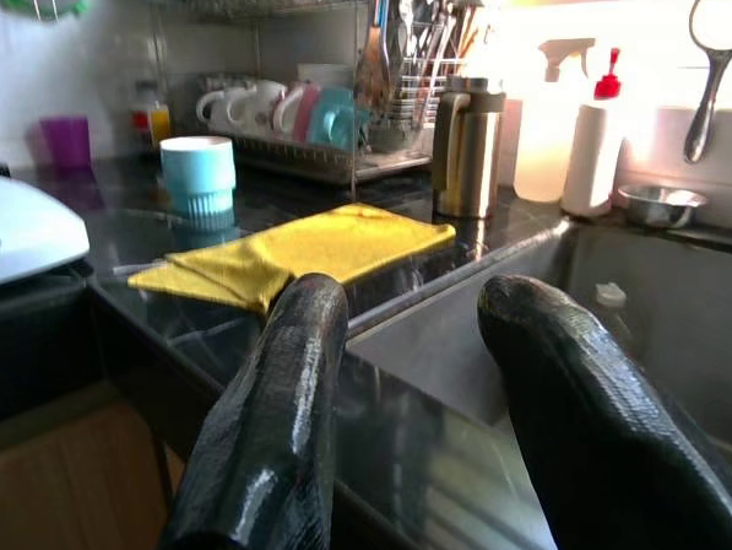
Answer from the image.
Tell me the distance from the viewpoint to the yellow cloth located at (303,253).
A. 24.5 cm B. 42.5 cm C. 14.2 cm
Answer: B
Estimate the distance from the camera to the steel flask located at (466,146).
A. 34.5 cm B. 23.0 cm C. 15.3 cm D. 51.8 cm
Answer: D
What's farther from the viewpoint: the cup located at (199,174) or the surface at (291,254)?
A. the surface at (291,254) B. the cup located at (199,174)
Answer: B
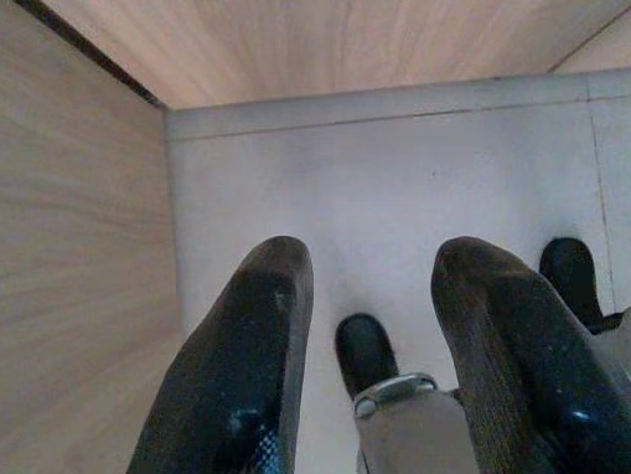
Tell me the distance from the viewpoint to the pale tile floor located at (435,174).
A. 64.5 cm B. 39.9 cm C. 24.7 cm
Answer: A
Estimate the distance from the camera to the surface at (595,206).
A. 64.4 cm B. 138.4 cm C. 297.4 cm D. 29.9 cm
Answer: A
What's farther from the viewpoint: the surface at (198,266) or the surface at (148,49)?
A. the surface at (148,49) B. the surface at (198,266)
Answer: B
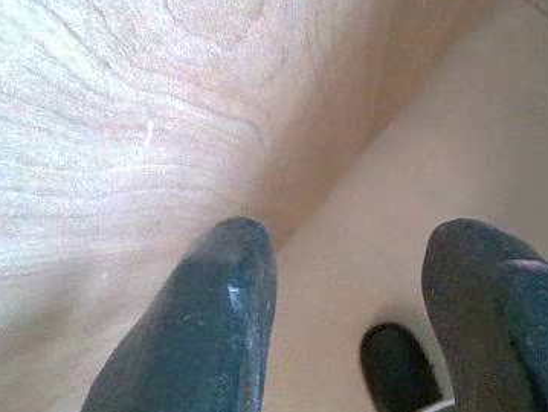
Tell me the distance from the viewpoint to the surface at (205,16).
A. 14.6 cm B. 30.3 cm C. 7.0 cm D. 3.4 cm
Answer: A
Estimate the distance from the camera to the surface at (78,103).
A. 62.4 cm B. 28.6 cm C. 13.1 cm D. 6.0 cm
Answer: C
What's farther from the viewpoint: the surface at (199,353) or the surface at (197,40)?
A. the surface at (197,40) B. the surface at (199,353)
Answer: A
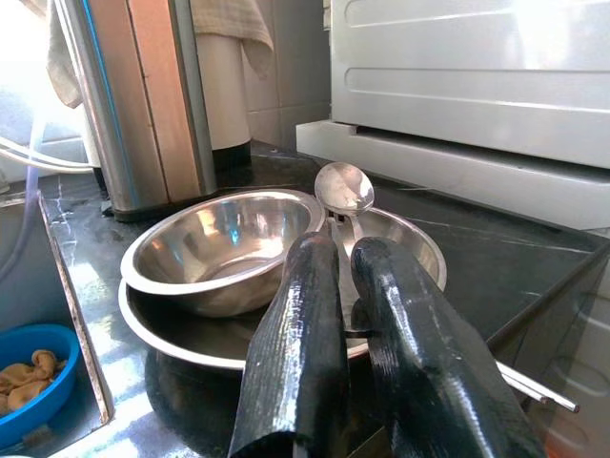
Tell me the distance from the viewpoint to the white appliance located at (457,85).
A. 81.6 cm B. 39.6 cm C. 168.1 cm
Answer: B
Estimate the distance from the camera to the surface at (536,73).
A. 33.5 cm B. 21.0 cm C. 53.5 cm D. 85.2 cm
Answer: A
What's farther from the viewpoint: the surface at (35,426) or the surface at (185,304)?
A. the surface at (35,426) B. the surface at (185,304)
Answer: A
